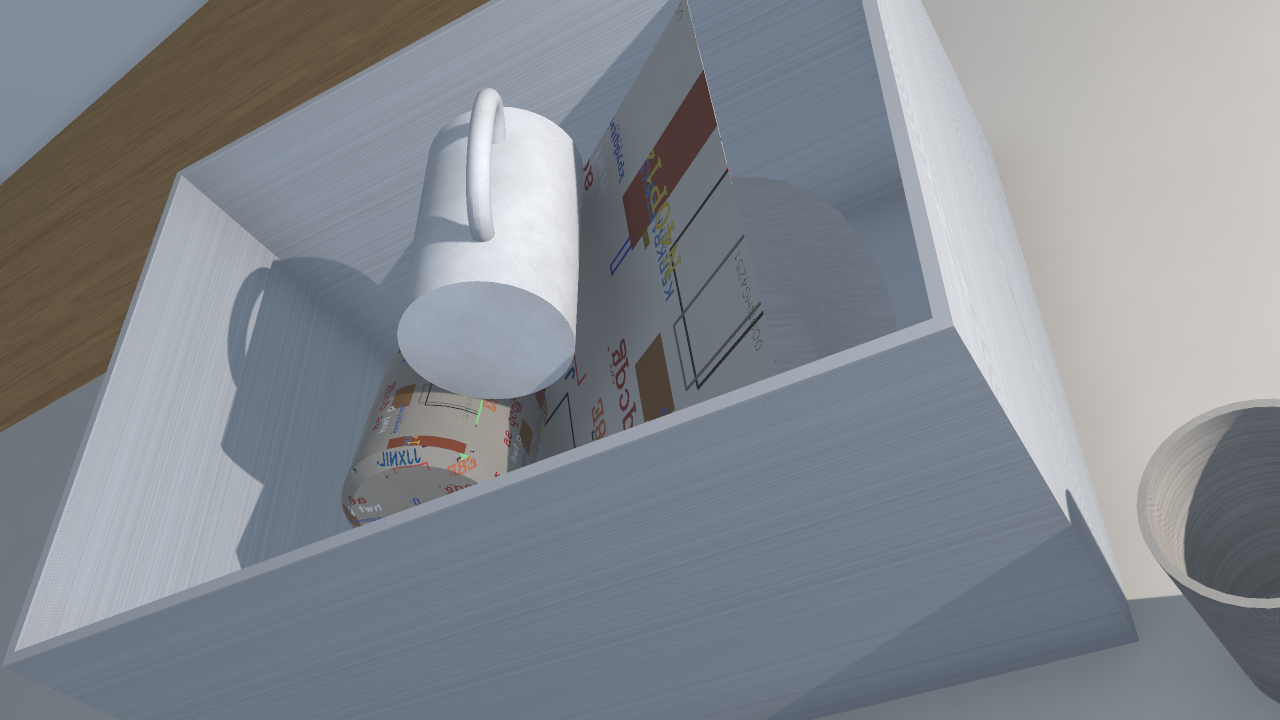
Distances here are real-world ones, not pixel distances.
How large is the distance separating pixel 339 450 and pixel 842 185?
1.087 feet

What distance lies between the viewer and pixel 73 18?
3596 mm

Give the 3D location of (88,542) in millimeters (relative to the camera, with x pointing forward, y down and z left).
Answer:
(539, 81, 246)

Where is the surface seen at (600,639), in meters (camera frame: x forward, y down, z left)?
(0.476, 0.110, 0.016)

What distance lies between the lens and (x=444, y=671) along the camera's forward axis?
0.496 metres

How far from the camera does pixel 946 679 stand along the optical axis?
50.6 cm

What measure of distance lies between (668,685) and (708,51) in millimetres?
314

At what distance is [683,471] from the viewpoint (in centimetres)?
38.8

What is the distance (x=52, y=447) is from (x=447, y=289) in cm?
71.6

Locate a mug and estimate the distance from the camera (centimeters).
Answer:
(496, 257), 50.1 centimeters

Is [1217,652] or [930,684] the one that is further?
[930,684]

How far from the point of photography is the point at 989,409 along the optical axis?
365 millimetres

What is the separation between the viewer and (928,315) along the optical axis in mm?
627

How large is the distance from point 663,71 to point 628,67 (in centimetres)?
9.2

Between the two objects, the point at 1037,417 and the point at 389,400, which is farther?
the point at 389,400

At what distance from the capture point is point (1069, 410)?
554 mm

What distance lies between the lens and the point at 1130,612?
48.8 centimetres

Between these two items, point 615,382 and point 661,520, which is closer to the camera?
point 661,520
